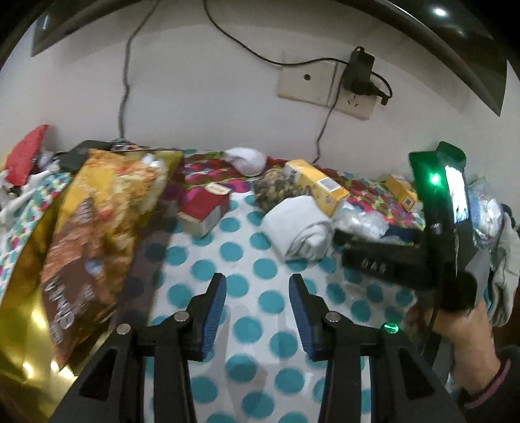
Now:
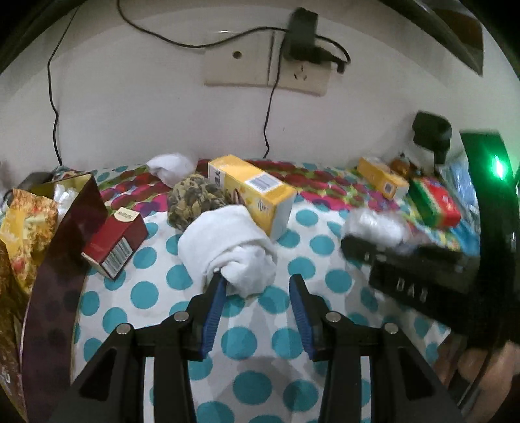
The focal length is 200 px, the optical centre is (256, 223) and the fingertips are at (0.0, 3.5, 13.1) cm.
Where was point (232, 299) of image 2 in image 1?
[297, 262]
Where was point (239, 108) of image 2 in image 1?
[301, 120]
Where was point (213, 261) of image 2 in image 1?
[302, 232]
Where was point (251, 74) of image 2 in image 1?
[315, 94]
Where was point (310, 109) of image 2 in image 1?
[356, 130]
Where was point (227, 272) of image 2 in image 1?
[312, 240]
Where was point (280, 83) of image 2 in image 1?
[337, 106]
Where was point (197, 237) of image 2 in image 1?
[284, 215]
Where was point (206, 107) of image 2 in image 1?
[275, 115]
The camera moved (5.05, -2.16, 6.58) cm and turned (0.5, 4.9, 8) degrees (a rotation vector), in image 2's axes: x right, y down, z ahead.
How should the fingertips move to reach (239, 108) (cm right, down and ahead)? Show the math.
In image 1: (301, 120)
Lens distortion: too large to triangulate
Depth by eye ≈ 24.5 cm
Right of the camera ≈ -2.4 cm
Down from the camera ≈ -16.1 cm
From the fingertips = (right, down, depth) − fingertips = (-2.4, -16.1, 24.5) − (0.0, 3.5, 13.1) = (-2.4, -19.6, 11.4) cm
Between the fingers? no
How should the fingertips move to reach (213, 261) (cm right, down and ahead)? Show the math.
In image 1: (302, 232)
Lens distortion: small
Corrected for the turn = (302, 232) rotated by (-0.5, -4.9, -8) degrees = (285, 228)
Disparity in x = 285 − 213 = 72 px
Pixels from centre = 285 − 256 = 29 px
Depth = (focal length × move right − pixels from centre × move ahead) / disparity = (200 × 5.05 − 29 × 6.58) / 72 = (1010 − 190.82) / 72 = 819.18 / 72 = 11.4 cm
Right of the camera = (x − centre x) × depth / focal length = (213 − 256) × 11.4 / 200 = -2.5 cm
Down from the camera = (y − centre y) × depth / focal length = (261 − 223) × 11.4 / 200 = 2.2 cm
From the fingertips = (right, down, depth) − fingertips = (-2.5, 2.2, 11.4) − (0.0, 3.5, 13.1) = (-2.5, -1.3, -1.7) cm
Between the fingers? maybe
